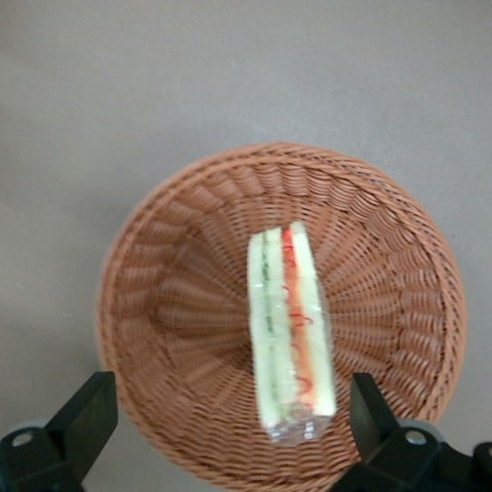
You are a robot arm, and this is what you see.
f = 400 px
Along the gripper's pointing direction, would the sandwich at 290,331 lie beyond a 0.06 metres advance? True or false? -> True.
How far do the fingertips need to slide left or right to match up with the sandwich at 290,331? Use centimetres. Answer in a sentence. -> The lateral shift required before the jaws line up with the sandwich at 290,331 is 2.9 centimetres to the right.
